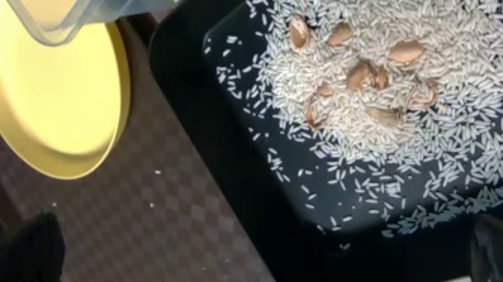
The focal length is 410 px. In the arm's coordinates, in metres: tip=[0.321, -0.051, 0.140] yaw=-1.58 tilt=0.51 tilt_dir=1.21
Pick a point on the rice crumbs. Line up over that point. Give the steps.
Rice crumbs: at (403, 89)
Spot straight below the gripper: (386, 103)
Error right in the image ≈ 0.008 m
Error up in the image ≈ 0.009 m
Image right, in the arm's axes = (cos(yaw), sin(yaw)) = (cos(-1.58), sin(-1.58)) = (-0.009, -1.000)
Image up, in the arm's axes = (-sin(yaw), cos(yaw)) = (1.000, -0.009)
Move = error right · image right + error up · image up = 0.008 · (-0.009, -1.000) + 0.009 · (1.000, -0.009) = (0.009, -0.008) m
Goal = tip + move = (0.321, -0.051) + (0.009, -0.008) = (0.330, -0.059) m
Length of the move = √(0.009² + (-0.008)²) = 0.012 m
Lined up to begin with (within 0.02 m)? 0.012 < 0.02, so yes
